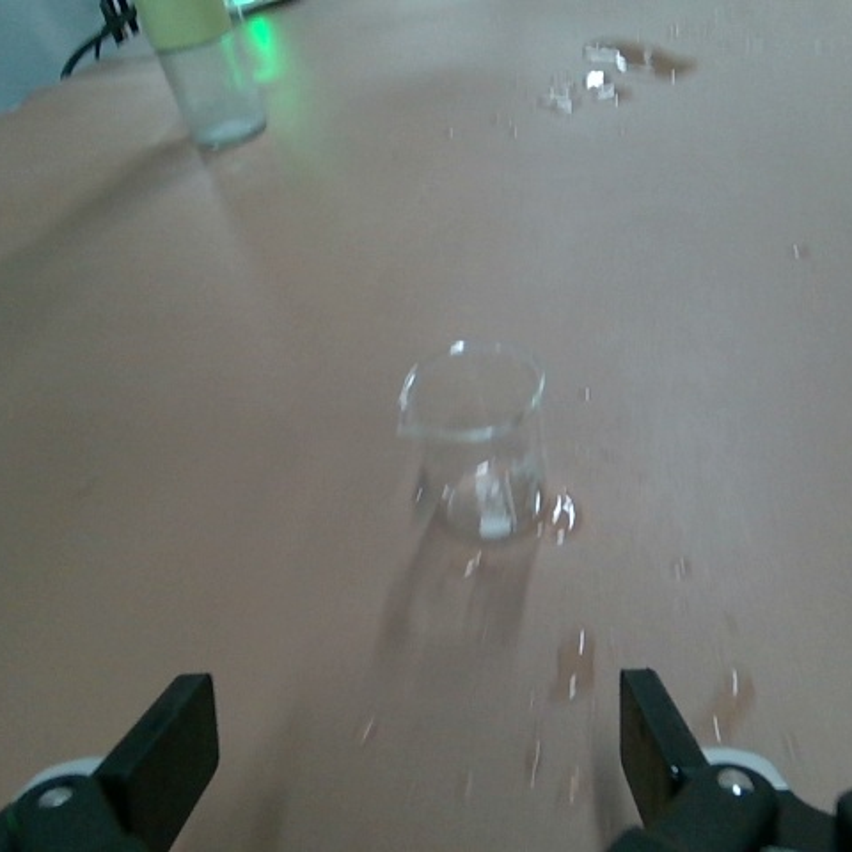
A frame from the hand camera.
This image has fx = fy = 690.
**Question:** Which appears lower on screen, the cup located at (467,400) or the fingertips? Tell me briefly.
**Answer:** The fingertips are lower in the frame.

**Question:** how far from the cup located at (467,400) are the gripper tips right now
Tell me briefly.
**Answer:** 6.9 inches.

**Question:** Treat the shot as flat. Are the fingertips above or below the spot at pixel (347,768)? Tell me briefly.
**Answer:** In the shot, the fingertips are above the spot at pixel (347,768).

